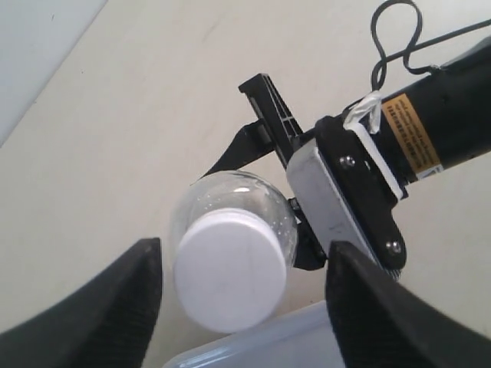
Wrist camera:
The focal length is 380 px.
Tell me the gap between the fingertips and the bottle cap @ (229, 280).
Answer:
That's about 0.011 metres.
